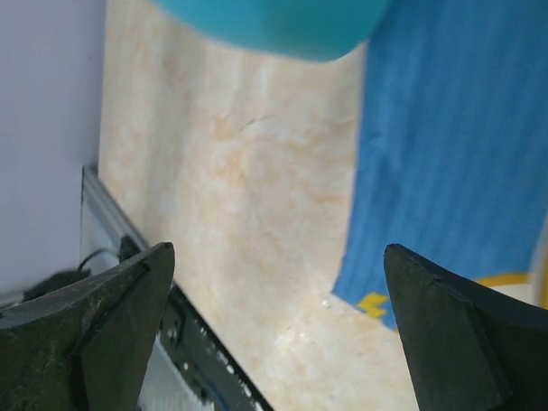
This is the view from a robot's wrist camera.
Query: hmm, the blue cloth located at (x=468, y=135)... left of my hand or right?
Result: Right
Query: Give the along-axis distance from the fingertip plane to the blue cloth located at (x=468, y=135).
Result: 0.065 metres
